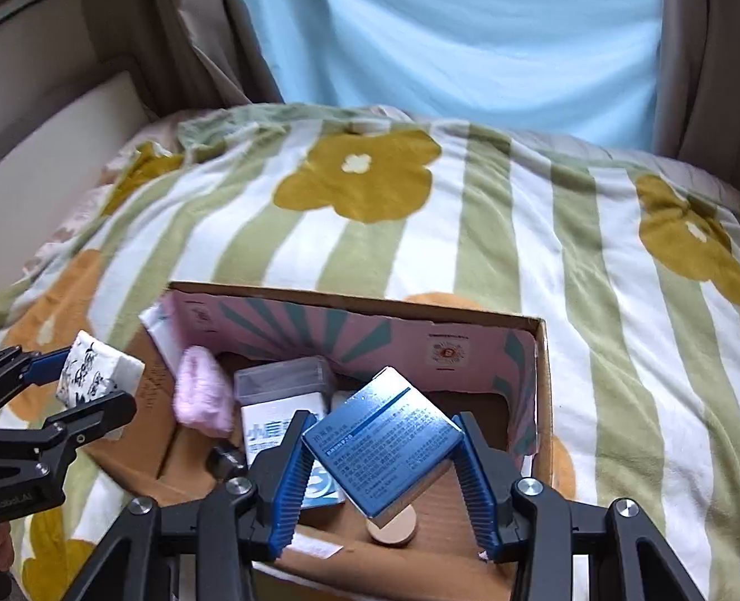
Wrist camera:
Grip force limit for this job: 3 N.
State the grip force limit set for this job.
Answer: The grip force limit is 3 N.
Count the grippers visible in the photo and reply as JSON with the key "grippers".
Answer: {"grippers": 2}
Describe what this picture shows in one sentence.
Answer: A gripper holds a small blue printed box above an open cardboard box of assorted items on a bed with striped, flowered bedding, while another gripper at the left holds a small white packet.
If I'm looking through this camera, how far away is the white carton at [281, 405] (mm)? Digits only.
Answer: 248
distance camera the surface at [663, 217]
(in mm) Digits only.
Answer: 375
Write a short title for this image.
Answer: Gripper Holding a Box Over a Bed
